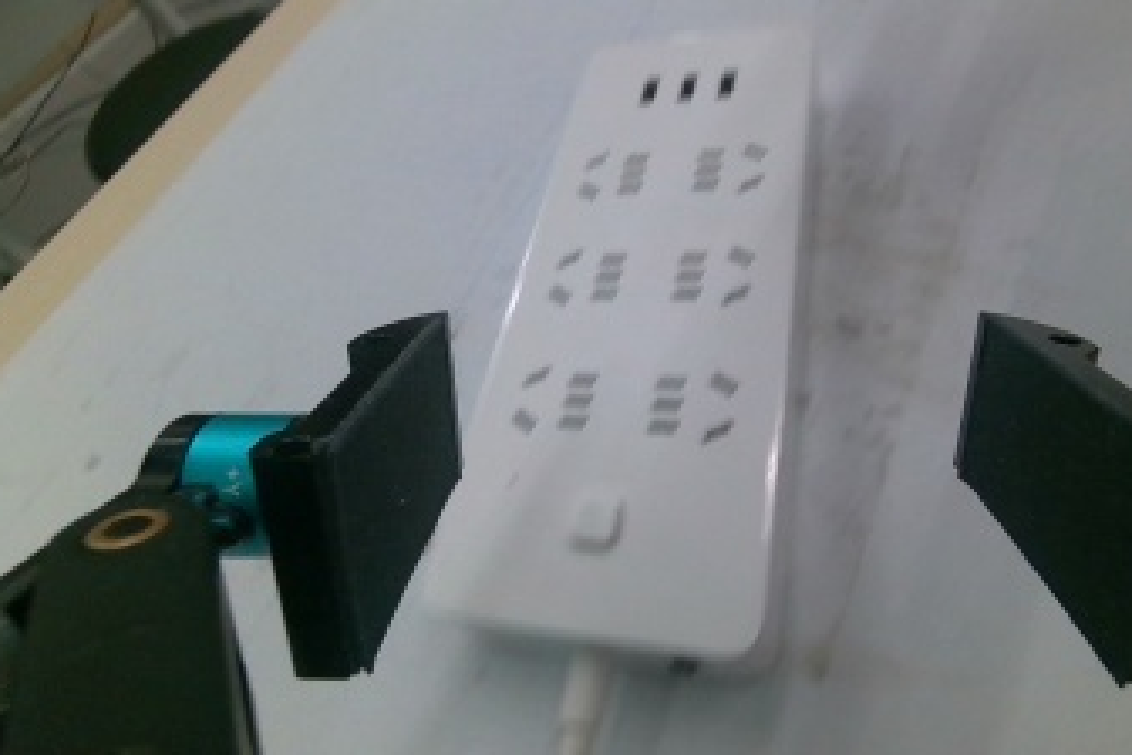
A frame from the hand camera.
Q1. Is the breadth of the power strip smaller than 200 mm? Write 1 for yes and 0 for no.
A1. 1

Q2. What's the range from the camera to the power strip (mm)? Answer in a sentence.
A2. The camera is separated from the power strip by 207 mm.

